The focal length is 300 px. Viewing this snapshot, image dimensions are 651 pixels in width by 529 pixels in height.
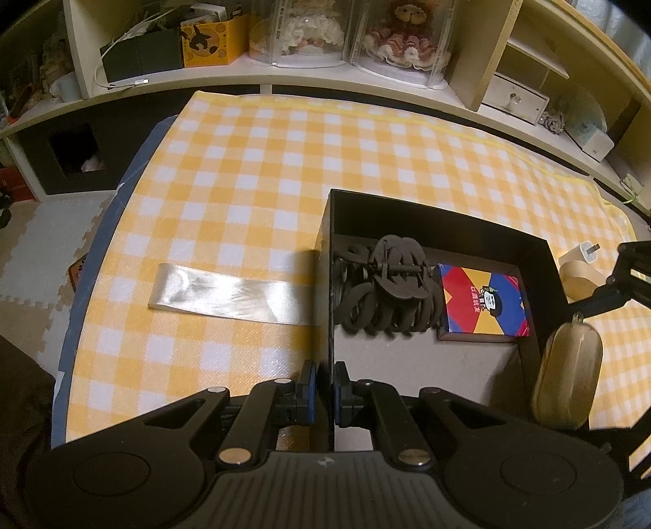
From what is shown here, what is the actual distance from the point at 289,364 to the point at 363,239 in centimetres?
10.3

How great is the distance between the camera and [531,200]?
0.316 meters

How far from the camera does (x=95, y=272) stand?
20.1 cm

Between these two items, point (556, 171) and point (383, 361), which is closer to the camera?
point (383, 361)

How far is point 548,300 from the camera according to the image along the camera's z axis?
0.209 m

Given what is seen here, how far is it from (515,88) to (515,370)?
0.516 metres

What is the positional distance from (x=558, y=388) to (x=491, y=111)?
0.507m

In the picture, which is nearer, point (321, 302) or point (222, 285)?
point (321, 302)

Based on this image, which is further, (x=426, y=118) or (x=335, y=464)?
(x=426, y=118)

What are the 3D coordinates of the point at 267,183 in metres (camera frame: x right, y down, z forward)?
(-0.050, -0.103, 0.257)

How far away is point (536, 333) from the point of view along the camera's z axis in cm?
22.0

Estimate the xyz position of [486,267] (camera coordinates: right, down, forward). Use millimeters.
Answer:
(145, -27, 240)

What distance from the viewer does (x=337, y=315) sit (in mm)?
200

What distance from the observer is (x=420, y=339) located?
0.221 meters

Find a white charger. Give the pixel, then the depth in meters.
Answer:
(580, 252), 0.259 meters

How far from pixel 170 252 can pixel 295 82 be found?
1.159 ft

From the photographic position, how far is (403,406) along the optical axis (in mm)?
85

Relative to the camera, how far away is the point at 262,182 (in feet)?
0.840
